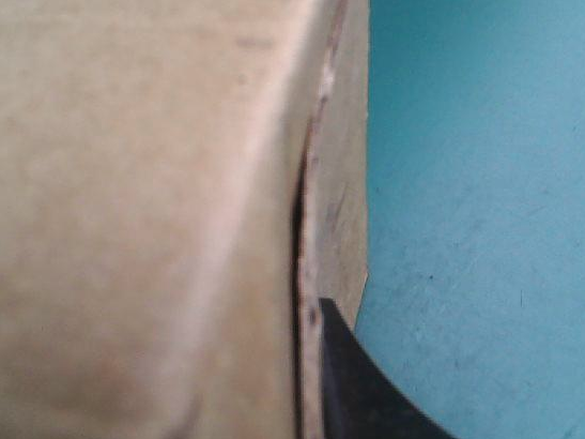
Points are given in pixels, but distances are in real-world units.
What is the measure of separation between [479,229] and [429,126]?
2.37 inches

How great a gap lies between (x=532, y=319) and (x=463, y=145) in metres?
0.09

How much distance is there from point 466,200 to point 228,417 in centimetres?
21.4

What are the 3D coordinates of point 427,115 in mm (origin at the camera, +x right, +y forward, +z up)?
(71, 277, 55)

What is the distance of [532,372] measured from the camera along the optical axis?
0.744 feet

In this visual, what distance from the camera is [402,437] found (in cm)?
7.0

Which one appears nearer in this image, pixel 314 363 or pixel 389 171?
pixel 314 363

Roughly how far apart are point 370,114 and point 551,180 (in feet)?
0.31

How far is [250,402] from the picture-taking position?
0.07m

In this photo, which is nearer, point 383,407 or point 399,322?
point 383,407

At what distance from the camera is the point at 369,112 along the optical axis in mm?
283

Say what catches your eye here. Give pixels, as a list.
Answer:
- board (109, 179)

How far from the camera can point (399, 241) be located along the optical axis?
0.25 meters

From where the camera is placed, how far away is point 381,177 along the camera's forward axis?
0.27m

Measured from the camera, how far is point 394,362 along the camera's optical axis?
0.772 feet

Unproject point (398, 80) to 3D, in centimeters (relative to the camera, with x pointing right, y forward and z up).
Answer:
(5.8, 28.8, 7.6)

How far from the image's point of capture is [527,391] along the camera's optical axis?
0.22 metres

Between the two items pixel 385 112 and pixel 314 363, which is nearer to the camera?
pixel 314 363
